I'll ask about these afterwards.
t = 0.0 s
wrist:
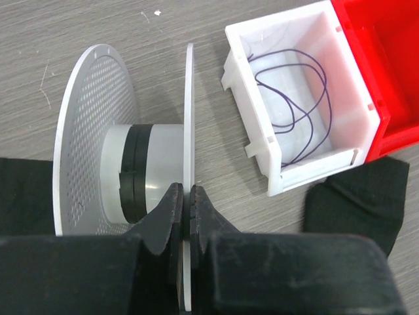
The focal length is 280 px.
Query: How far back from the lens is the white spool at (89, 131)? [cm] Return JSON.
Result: {"estimate_cm": 16.7}
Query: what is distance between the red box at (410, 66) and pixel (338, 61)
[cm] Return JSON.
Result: {"estimate_cm": 13.0}
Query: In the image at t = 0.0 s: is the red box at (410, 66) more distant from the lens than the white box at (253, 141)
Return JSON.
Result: {"estimate": true}
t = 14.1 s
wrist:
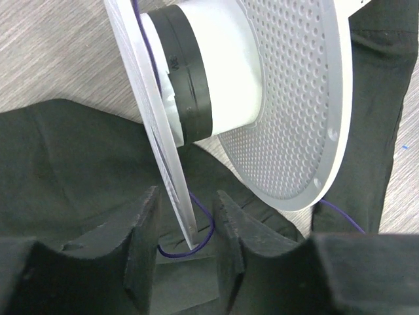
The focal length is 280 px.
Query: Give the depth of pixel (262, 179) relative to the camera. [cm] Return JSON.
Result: {"estimate_cm": 19.2}
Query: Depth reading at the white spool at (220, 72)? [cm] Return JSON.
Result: {"estimate_cm": 14.2}
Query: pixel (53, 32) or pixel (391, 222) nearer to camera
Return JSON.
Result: {"estimate": "pixel (53, 32)"}
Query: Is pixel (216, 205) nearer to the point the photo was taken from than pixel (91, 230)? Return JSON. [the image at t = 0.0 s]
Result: {"estimate": false}
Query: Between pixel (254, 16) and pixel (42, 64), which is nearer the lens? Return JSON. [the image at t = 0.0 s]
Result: {"estimate": "pixel (42, 64)"}
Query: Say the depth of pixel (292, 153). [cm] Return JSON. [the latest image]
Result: {"estimate_cm": 14.3}
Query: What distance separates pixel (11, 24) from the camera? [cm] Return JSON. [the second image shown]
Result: {"estimate_cm": 23.1}
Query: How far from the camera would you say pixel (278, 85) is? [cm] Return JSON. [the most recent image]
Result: {"estimate_cm": 13.6}
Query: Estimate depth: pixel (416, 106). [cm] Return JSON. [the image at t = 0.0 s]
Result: {"estimate_cm": 38.1}
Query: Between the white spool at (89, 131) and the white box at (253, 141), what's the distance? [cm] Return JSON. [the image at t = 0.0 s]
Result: {"estimate_cm": 19.3}
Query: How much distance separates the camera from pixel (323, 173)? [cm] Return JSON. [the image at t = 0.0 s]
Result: {"estimate_cm": 32.8}
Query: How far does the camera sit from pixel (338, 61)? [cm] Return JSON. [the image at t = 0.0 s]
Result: {"estimate_cm": 31.4}
